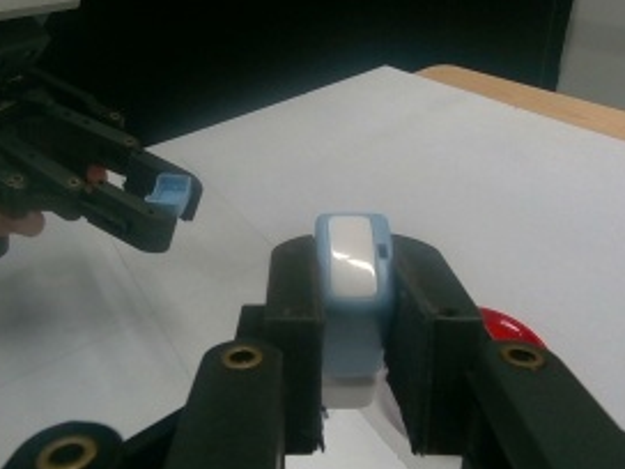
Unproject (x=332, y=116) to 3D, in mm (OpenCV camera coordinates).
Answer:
(20, -123, 524)

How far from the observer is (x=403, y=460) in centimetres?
21.4

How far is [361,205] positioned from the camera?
0.38m

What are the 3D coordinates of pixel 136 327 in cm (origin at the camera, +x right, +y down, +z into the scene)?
(-10.7, 5.7, 30.2)

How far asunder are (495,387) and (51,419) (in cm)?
25.7

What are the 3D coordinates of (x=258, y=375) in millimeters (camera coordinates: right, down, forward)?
(-7, 19, 65)

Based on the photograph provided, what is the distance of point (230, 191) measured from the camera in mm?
421

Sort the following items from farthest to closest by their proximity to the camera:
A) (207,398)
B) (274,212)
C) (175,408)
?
(274,212) → (175,408) → (207,398)

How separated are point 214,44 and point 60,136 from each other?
570 mm

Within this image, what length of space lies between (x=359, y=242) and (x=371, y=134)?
0.40 m

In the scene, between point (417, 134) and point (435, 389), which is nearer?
point (435, 389)

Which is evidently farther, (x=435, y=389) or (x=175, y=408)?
(x=175, y=408)

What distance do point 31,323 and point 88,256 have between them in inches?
2.71

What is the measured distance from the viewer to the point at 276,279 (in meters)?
0.09

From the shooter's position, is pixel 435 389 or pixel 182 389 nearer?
pixel 435 389

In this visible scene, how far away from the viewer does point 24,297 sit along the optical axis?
1.103ft

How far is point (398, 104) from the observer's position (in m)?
0.53

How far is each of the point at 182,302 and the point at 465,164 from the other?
0.826ft

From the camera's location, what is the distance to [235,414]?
0.06 m

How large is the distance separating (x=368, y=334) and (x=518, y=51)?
54.45 inches

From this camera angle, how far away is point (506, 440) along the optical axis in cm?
6.0

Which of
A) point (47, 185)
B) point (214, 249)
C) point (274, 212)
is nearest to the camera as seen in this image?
point (47, 185)

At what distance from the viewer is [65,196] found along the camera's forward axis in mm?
216
